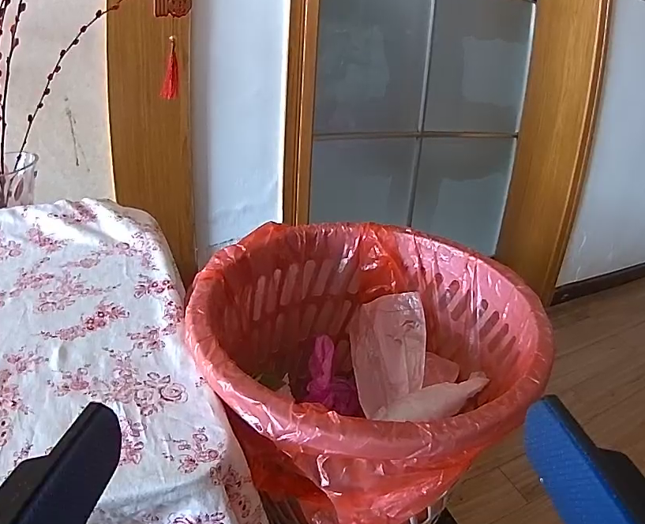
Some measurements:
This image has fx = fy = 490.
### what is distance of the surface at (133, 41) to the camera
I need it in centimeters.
78.7

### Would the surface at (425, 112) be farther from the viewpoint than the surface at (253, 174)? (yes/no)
yes

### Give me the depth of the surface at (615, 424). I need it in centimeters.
117.2

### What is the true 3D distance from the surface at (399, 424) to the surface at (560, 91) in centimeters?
150.9

